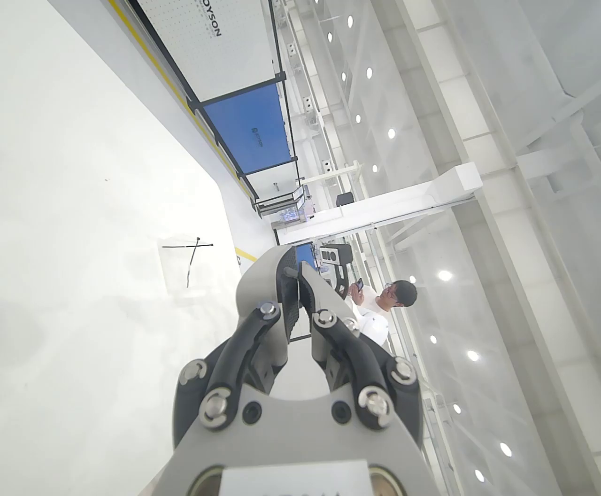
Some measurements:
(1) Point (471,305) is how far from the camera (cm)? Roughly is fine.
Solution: 305 cm
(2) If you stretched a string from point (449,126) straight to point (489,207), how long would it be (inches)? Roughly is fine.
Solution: 43 in
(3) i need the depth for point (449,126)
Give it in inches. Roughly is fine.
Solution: 100 in
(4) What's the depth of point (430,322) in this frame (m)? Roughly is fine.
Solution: 3.93 m
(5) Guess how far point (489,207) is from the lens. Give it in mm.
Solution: 2334 mm
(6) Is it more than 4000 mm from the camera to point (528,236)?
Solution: no
